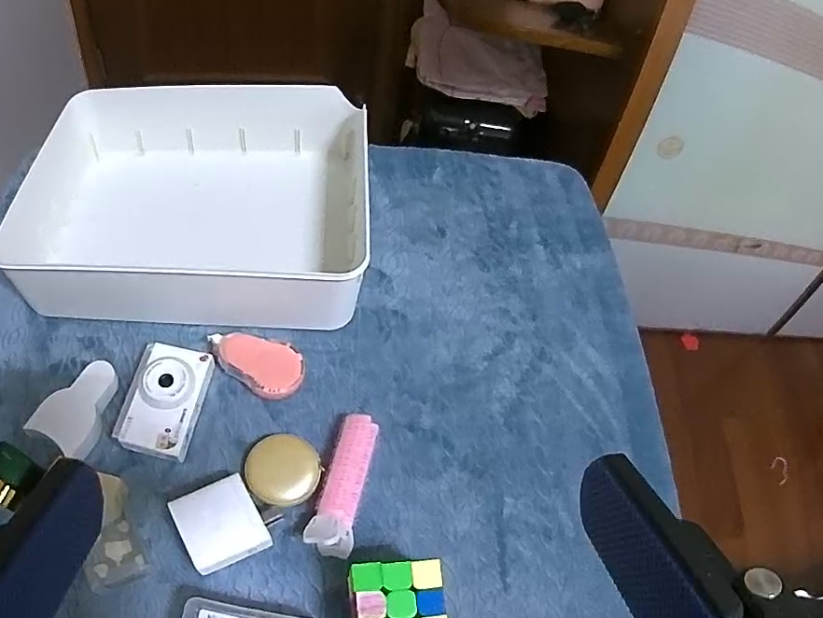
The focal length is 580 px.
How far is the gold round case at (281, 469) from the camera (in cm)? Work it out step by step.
Actual size: about 5.5 cm
Edges: (264, 436), (300, 503)
Size in pixels = sqrt((300 - 264)^2 + (503 - 436)^2) = 76 px
Distance from the camera = focal length * actual size / size in pixels = 580 * 5.5 / 76 = 42.0 cm
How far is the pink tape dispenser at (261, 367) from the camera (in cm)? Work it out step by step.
Actual size: about 6.9 cm
Edges: (216, 358), (303, 376)
Size in pixels = sqrt((303 - 216)^2 + (376 - 358)^2) = 89 px
Distance from the camera = focal length * actual size / size in pixels = 580 * 6.9 / 89 = 45.0 cm
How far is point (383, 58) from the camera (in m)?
1.411
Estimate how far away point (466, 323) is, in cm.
48.9
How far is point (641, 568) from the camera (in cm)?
8.0
